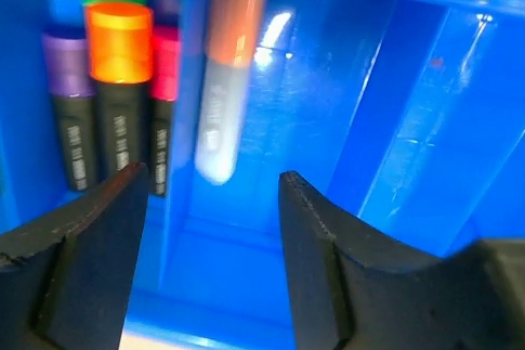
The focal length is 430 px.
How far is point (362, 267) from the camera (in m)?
0.064
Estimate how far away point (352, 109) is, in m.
0.216
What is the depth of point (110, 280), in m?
0.105
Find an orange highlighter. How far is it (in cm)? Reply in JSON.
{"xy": [118, 27], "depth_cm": 17.9}
